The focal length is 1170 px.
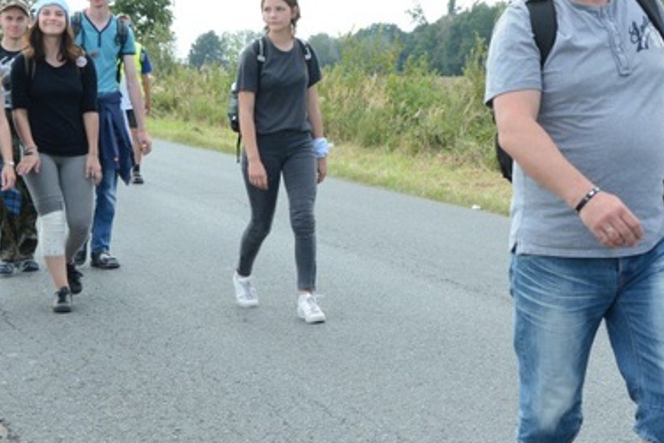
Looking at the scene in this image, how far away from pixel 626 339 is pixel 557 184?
0.59 metres

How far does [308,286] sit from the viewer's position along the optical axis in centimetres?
716

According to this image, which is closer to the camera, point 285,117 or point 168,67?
point 285,117

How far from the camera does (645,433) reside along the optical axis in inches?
128

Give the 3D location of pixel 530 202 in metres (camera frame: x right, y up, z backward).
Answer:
(0.56, 0.06, -3.29)

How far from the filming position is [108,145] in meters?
8.95

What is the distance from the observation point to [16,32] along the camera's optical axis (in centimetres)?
760

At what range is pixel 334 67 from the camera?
22.1 meters

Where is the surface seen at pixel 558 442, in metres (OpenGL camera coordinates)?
(0.66, -0.65, -3.38)

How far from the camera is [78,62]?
7633mm

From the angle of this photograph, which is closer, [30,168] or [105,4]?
[30,168]

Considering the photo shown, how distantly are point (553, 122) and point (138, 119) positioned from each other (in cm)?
654

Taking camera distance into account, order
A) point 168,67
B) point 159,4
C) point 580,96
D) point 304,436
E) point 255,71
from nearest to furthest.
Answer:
1. point 580,96
2. point 304,436
3. point 255,71
4. point 168,67
5. point 159,4

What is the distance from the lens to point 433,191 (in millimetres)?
13685

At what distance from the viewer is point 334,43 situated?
74.1ft

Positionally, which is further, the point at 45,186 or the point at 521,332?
the point at 45,186

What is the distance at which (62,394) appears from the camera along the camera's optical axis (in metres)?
5.57

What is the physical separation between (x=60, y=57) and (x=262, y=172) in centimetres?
166

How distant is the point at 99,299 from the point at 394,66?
13473 mm

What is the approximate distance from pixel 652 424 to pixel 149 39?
32.7 meters

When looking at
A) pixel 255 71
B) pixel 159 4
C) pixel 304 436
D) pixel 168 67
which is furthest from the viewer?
pixel 159 4

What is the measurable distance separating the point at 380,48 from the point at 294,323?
584 inches

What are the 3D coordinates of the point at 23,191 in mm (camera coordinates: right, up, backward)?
(-2234, 218, -8808)
